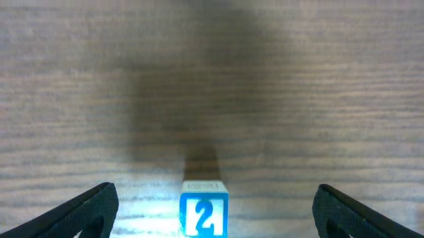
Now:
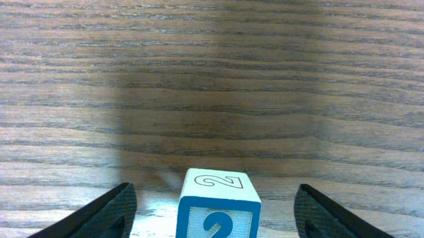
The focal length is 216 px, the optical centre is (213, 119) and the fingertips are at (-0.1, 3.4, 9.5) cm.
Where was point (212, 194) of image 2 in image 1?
[199, 191]
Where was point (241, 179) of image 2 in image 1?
[217, 183]
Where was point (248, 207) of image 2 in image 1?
[221, 197]
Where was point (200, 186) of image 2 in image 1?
[192, 188]
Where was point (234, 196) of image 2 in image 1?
[212, 191]
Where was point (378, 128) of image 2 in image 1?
[302, 144]
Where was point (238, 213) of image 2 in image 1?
[215, 200]
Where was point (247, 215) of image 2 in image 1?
[220, 201]
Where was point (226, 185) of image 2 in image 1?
[207, 187]
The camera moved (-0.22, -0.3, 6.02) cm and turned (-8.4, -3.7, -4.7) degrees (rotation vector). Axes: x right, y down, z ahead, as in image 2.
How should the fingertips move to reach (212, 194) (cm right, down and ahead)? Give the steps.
Same point in image 1: (199, 191)
Lens distortion: small
Corrected for the turn = (199, 191) rotated by (8.4, 3.7, 4.7) degrees = (209, 156)
Disparity in y = 156 - 194 = -38 px
Pixels from centre = 156 - 119 = 37 px
Depth = (focal length × move down - pixels from centre × move ahead) / disparity = (216 × (-0.3) - 37 × 6.02) / (-38) = (-64.8 - 222.74) / (-38) = -287.54 / (-38) = 7.6 cm
Right of the camera = (x - centre x) × depth / focal length = (212 - 213) × 7.6 / 216 = 0.0 cm
Down from the camera = (y - centre y) × depth / focal length = (194 - 119) × 7.6 / 216 = 2.6 cm
From the fingertips = (right, down, depth) - fingertips = (0.0, 2.6, 7.6) - (-0.1, 3.4, 9.5) = (0.1, -0.8, -1.9) cm
Is that point where the fingertips would close? maybe
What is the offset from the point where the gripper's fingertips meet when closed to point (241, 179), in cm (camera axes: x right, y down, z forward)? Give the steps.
Same point in image 1: (217, 183)
Lens distortion: small
Corrected for the turn = (217, 183) rotated by (8.4, 3.7, 4.7) degrees = (227, 151)
Disparity in y = 151 - 179 = -28 px
Pixels from centre = 151 - 119 = 32 px
Depth = (focal length × move down - pixels from centre × move ahead) / disparity = (216 × (-0.3) - 32 × 6.02) / (-28) = (-64.8 - 192.64) / (-28) = -257.44 / (-28) = 9.2 cm
Right of the camera = (x - centre x) × depth / focal length = (241 - 213) × 9.2 / 216 = 1.2 cm
Down from the camera = (y - centre y) × depth / focal length = (179 - 119) × 9.2 / 216 = 2.6 cm
From the fingertips = (right, down, depth) - fingertips = (1.2, 2.6, 9.2) - (-0.1, 3.4, 9.5) = (1.3, -0.8, -0.3) cm
Is that point where the fingertips would close? yes
